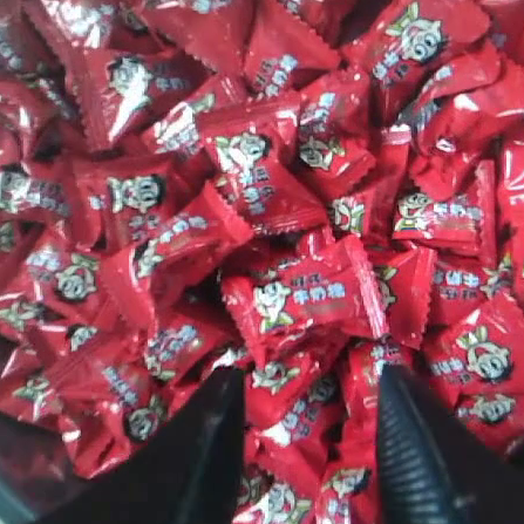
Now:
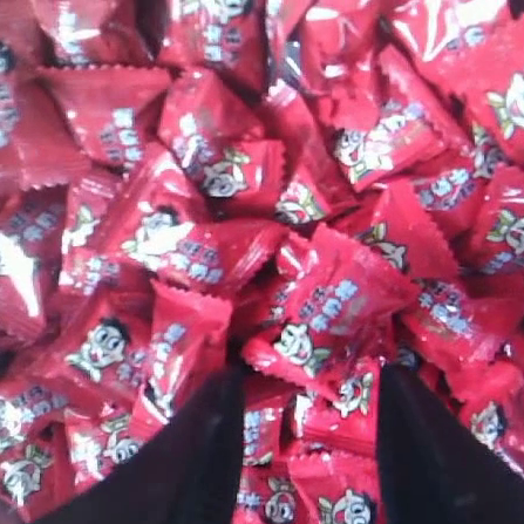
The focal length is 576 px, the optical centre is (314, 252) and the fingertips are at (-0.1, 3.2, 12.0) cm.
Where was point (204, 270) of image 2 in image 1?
[255, 197]
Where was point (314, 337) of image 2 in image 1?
[289, 303]
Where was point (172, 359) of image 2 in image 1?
[183, 235]
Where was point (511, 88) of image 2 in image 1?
out of view
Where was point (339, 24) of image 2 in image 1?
[474, 116]
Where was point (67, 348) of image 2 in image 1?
[114, 173]
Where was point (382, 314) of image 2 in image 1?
[346, 329]
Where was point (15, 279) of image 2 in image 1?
[123, 102]
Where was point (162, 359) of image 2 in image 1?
[175, 231]
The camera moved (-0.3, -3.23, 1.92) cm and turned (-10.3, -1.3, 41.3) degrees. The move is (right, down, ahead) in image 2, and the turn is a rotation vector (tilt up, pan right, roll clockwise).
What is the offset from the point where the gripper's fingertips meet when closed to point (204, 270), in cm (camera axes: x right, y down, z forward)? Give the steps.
Match in image 1: (255, 197)
Lens distortion: small
With the camera's turn undone = (255, 197) rotated by (10.3, 1.3, -41.3) degrees = (207, 149)
Parallax in y = 149 − 270 = -121 px
Pixels from centre = 149 − 252 = -103 px
Depth = (focal length × move down − pixels from centre × move ahead) ÷ parallax = (576 × (-3.23) − (-103) × 1.92) ÷ (-121) = (-1860.48 − (-197.76)) ÷ (-121) = -1662.72 ÷ (-121) = 13.7 cm
Right of the camera = (x − centre x) × depth ÷ focal length = (204 − 314) × 13.7 ÷ 576 = -2.6 cm
Down from the camera = (y − centre y) × depth ÷ focal length = (270 − 252) × 13.7 ÷ 576 = 0.4 cm
From the fingertips = (right, down, depth) − fingertips = (-2.6, 0.4, 13.7) − (-0.1, 3.2, 12.0) = (-2.5, -2.8, 1.7) cm
Between the fingers? no
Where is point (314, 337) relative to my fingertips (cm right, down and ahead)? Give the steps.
Match in image 1: (289, 303)
Lens distortion: small
With the camera's turn undone = (289, 303) rotated by (10.3, 1.3, -41.3) degrees = (305, 207)
Parallax in y = 207 − 337 = -130 px
Pixels from centre = 207 − 252 = -45 px
Depth = (focal length × move down − pixels from centre × move ahead) ÷ parallax = (576 × (-3.23) − (-45) × 1.92) ÷ (-130) = (-1860.48 − (-86.4)) ÷ (-130) = -1774.08 ÷ (-130) = 13.6 cm
Right of the camera = (x − centre x) × depth ÷ focal length = (314 − 314) × 13.6 ÷ 576 = 0.0 cm
Down from the camera = (y − centre y) × depth ÷ focal length = (337 − 252) × 13.6 ÷ 576 = 2.0 cm
From the fingertips = (right, down, depth) − fingertips = (0.0, 2.0, 13.6) − (-0.1, 3.2, 12.0) = (0.1, -1.2, 1.6) cm
Between the fingers? no
